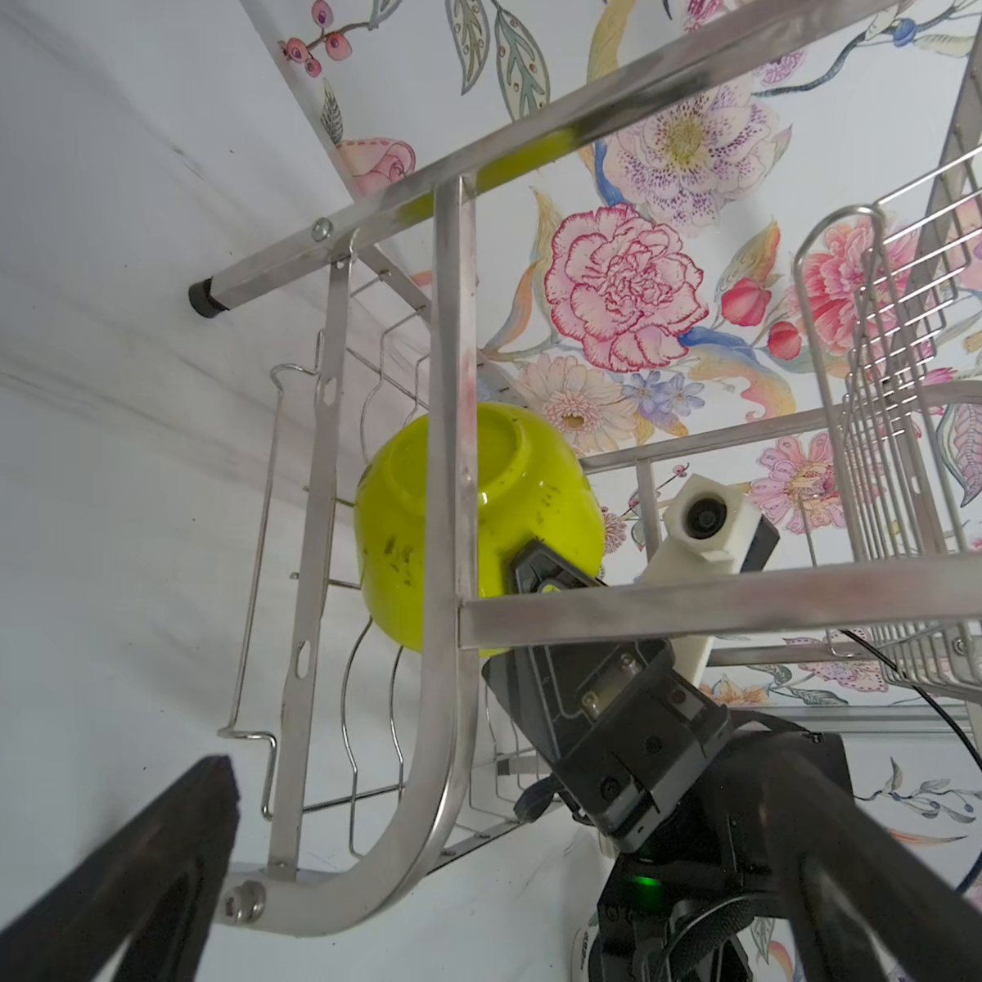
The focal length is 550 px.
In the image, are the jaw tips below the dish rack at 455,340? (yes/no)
Yes
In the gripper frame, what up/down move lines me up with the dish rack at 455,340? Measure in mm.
44 mm up
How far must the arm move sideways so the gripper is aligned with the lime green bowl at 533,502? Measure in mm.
14 mm right
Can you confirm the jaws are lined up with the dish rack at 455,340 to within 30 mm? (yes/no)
No
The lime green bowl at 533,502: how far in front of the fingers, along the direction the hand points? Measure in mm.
118 mm
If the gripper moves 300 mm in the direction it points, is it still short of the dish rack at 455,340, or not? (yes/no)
No
